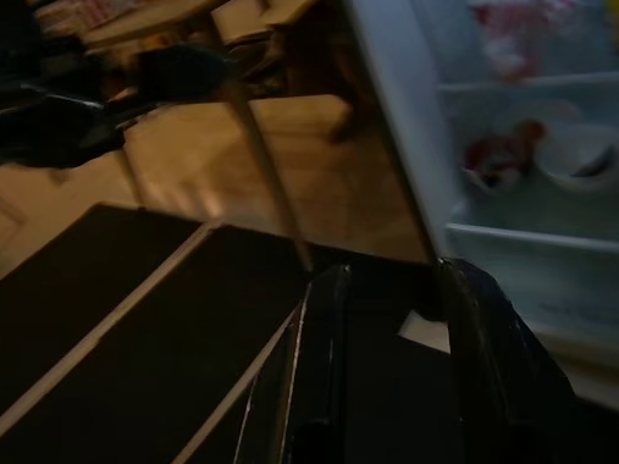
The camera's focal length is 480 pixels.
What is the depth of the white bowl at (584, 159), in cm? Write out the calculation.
Actual size ≈ 9.8 cm
Edge pixels: (584, 123), (584, 192)
Size in the image = 192 − 123 = 69 px
Distance from the camera = focal length × actual size ÷ size in the image = 480 × 9.8 ÷ 69 = 68.2 cm
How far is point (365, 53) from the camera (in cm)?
63.1
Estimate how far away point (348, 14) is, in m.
0.619
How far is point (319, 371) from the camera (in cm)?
7.3
